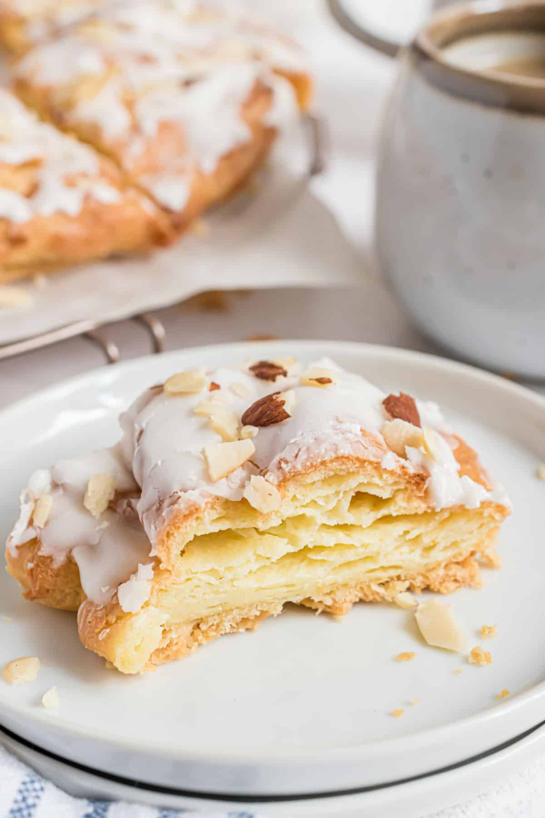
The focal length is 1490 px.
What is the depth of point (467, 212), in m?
0.437
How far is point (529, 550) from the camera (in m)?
0.366
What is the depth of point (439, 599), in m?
0.352
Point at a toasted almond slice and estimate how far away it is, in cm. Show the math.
Pixel: (439, 625)
Opposite edges: (420, 605), (461, 650)
Span in pixels = √((461 − 420)² + (650 − 605)²) = 61 px
Real span ≈ 1.4 cm
Distance = focal length × real span ÷ span in pixels = 1490 × 1.4 ÷ 61 = 34.2 cm
